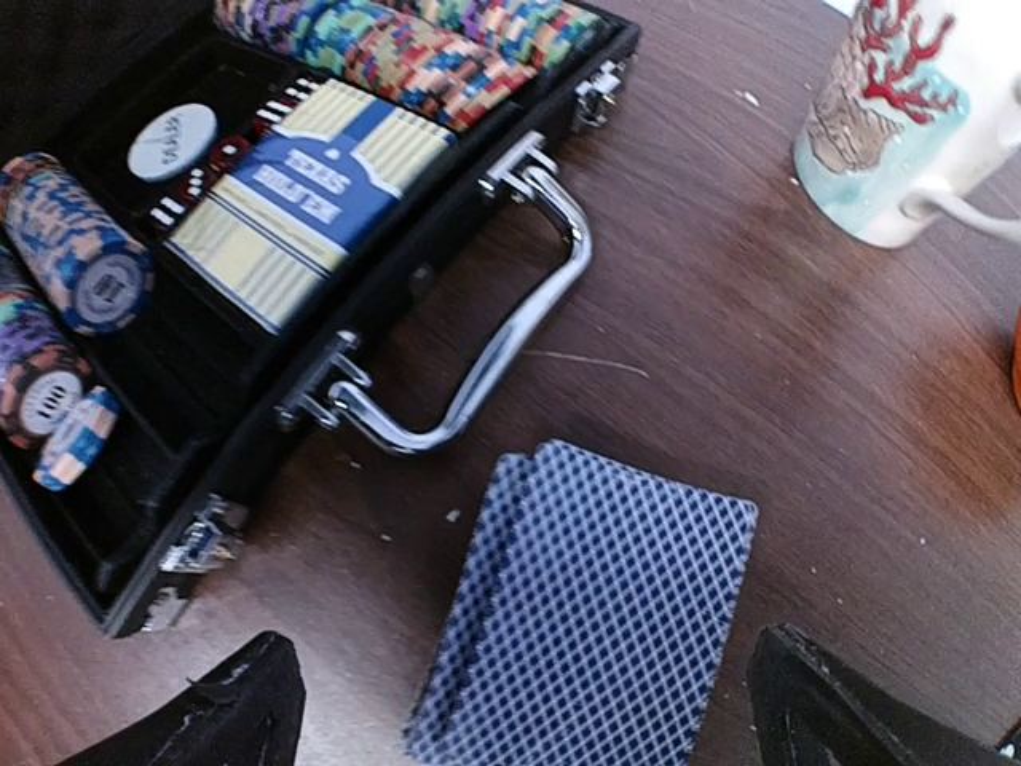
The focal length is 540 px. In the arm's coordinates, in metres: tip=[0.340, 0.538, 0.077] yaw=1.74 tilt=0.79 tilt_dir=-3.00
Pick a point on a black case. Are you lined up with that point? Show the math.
Black case: at (189, 347)
Spot straight below the gripper: (522, 651)
Error right in the picture ≈ -0.115 m
Error up in the picture ≈ 0.090 m
Picture right, in the arm's axes = (cos(yaw), sin(yaw)) = (cos(1.74), sin(1.74)) = (-0.168, 0.986)
Picture up, in the arm's axes = (-sin(yaw), cos(yaw)) = (-0.986, -0.168)
Move = error right × picture right + error up × picture up = -0.115 × (-0.168, 0.986) + 0.090 × (-0.986, -0.168) = (-0.069, -0.129) m
New position = tip + move = (0.340, 0.538) + (-0.069, -0.129) = (0.271, 0.409) m
Distance to move = √((-0.069)² + (-0.129)²) = 0.146 m
Lined up (within 0.02 m)? 0.146 ≥ 0.02, so no
